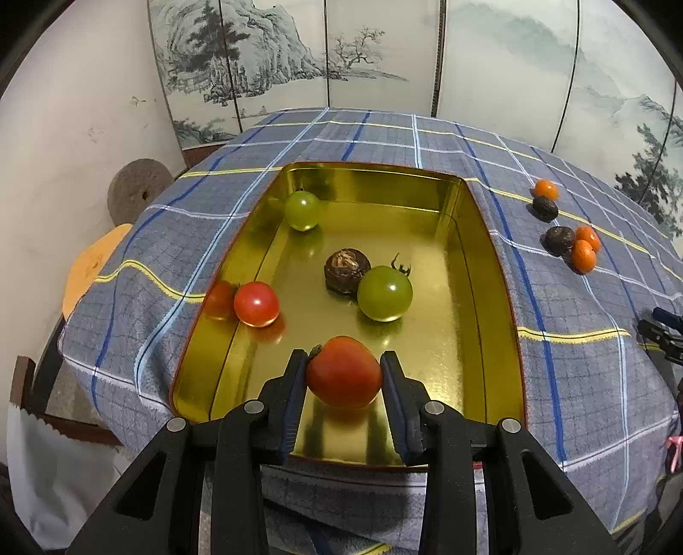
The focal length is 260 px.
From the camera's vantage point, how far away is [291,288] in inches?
7.95

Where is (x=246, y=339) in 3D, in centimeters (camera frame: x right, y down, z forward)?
(-6.8, 3.6, 17.3)

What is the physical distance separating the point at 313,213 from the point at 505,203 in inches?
9.62

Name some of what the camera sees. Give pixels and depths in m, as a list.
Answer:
- tin (483, 256): 0.175 m

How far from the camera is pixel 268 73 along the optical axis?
34.25 inches

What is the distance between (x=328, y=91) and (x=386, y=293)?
45.69 inches

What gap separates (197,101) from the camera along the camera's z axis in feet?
3.296

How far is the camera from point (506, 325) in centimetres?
13.0

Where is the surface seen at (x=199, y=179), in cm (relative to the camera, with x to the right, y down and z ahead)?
(-21.6, -16.5, 32.8)

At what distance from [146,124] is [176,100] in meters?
0.228

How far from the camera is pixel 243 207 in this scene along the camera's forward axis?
274 mm

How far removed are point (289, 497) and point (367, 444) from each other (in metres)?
0.057

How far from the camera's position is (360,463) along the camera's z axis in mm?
126

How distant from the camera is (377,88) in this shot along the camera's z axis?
2.596 feet

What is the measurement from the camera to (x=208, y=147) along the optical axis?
126.3 cm

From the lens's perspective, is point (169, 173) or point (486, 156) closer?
point (486, 156)

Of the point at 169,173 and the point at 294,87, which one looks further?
the point at 169,173

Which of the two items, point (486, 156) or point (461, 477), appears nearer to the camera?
point (461, 477)
